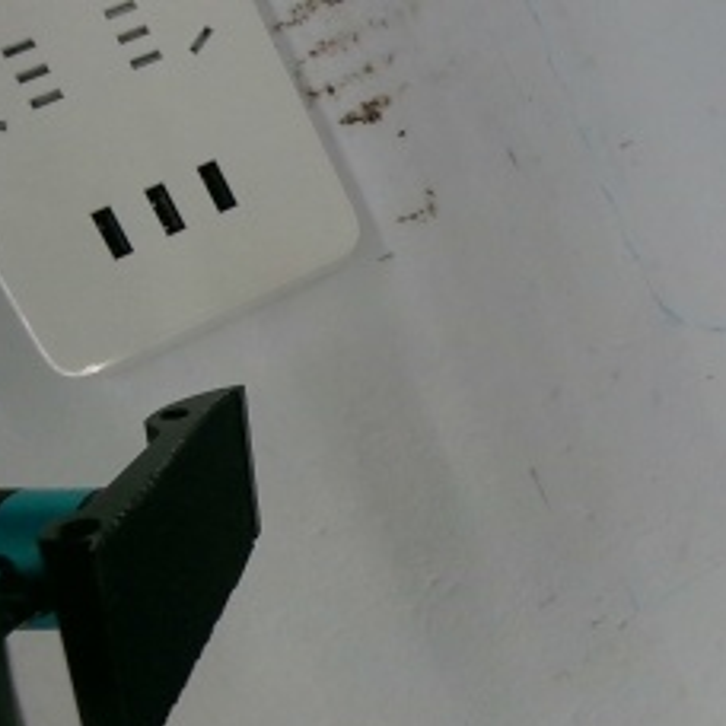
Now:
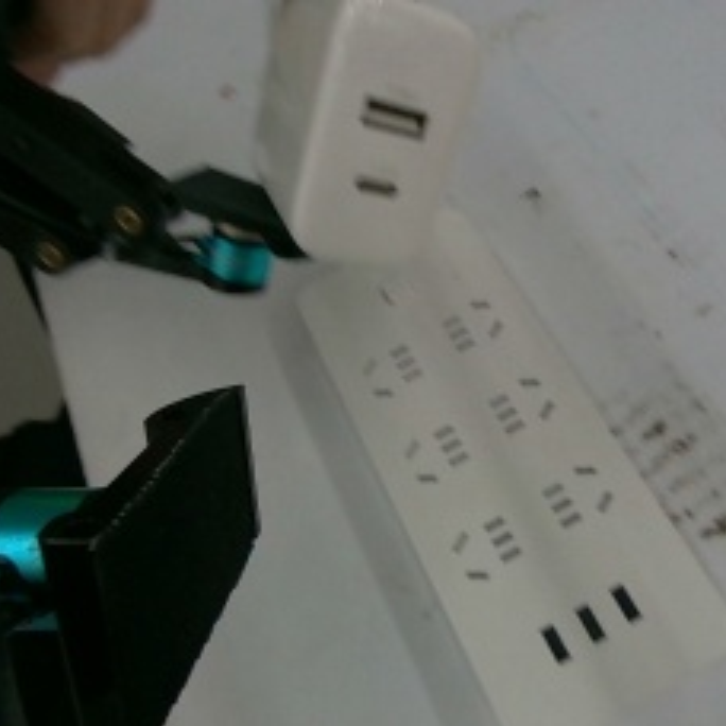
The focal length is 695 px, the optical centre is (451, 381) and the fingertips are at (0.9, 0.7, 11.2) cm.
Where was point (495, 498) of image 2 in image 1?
[23, 8]
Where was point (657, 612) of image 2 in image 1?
[260, 205]
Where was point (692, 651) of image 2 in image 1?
[299, 256]
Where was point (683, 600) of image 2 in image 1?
[297, 194]
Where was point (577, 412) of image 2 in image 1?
out of view
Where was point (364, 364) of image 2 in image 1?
out of view
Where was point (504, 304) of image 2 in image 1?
out of view
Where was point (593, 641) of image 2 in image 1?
[168, 234]
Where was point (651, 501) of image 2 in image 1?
[275, 61]
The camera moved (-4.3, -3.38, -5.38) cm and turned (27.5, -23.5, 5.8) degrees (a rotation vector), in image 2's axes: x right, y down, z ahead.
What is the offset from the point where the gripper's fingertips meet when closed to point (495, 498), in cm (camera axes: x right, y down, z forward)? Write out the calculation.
In image 1: (23, 8)
Lens distortion: small
Corrected for the turn = (23, 8) rotated by (-27.5, 23.5, -5.8) degrees = (366, 419)
Shift in x = 366 − 495 = -129 px
Pixels from centre = 366 − 451 = -85 px
Depth = (focal length × move right − pixels from centre × move ahead) ÷ shift = (695 × (-4.3) − (-85) × (-5.38)) ÷ (-129) = (-2988.5 − 457.3) ÷ (-129) = -3445.8 ÷ (-129) = 26.7 cm
Right of the camera = (x − centre x) × depth ÷ focal length = (495 − 451) × 26.7 ÷ 695 = 1.7 cm
Down from the camera = (y − centre y) × depth ÷ focal length = (498 − 381) × 26.7 ÷ 695 = 4.5 cm
Offset = (right, down, depth) − fingertips = (1.7, 4.5, 26.7) − (0.9, 0.7, 11.2) = (0.8, 3.8, 15.5) cm
If I closed now, would that point be between the fingertips? no
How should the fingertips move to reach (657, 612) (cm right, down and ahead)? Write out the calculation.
In image 1: (260, 205)
Lens distortion: small
Corrected for the turn = (260, 205) rotated by (-27.5, 23.5, -5.8) degrees = (556, 555)
Shift in x = 556 − 657 = -101 px
Pixels from centre = 556 − 451 = 105 px
Depth = (focal length × move right − pixels from centre × move ahead) ÷ shift = (695 × (-4.3) − 105 × (-5.38)) ÷ (-101) = (-2988.5 − (-564.9)) ÷ (-101) = -2423.6 ÷ (-101) = 24.0 cm
Right of the camera ≈ 7.2 cm
Down from the camera ≈ 8.1 cm
Offset = (right, down, depth) − fingertips = (7.2, 8.1, 24.0) − (0.9, 0.7, 11.2) = (6.3, 7.4, 12.8) cm
If I closed now, would that point be between the fingertips? no
